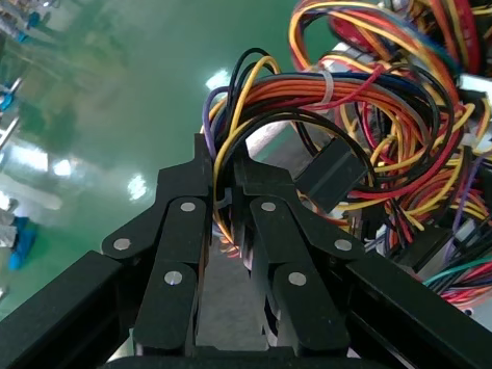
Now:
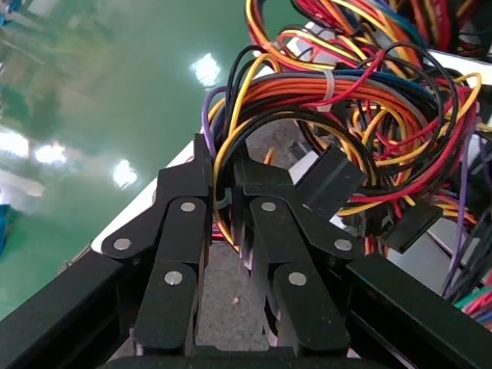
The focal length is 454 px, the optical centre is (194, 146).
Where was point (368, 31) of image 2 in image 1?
[405, 57]
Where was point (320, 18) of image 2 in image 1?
[357, 43]
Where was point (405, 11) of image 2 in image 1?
[434, 37]
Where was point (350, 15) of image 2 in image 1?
[385, 42]
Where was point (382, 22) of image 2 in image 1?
[415, 47]
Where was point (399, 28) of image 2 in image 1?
[430, 52]
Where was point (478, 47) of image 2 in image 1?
out of view
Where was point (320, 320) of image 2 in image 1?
on the gripper
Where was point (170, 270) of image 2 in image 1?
on the gripper
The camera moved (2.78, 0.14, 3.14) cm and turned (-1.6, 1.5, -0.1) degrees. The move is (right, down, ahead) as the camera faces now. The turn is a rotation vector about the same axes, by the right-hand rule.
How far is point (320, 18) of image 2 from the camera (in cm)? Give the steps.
In image 1: (357, 43)
Lens distortion: small
With the camera's turn undone = (357, 43) rotated by (1.6, -1.5, 0.1) degrees = (345, 31)
Parallax in x = 345 - 320 = 25 px
Pixels from centre = 345 - 194 = 151 px
Depth = (focal length × move right - pixels from centre × move ahead) / parallax = (454 × 2.78 - 151 × 3.14) / 25 = (1262.12 - 474.14) / 25 = 787.98 / 25 = 31.5 cm
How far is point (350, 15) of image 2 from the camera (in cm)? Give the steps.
In image 1: (385, 42)
Lens distortion: small
With the camera's turn undone = (385, 42) rotated by (1.6, -1.5, 0.1) degrees = (373, 30)
Parallax in x = 373 - 350 = 23 px
Pixels from centre = 373 - 194 = 179 px
Depth = (focal length × move right - pixels from centre × move ahead) / parallax = (454 × 2.78 - 179 × 3.14) / 23 = (1262.12 - 562.06) / 23 = 700.06 / 23 = 30.4 cm
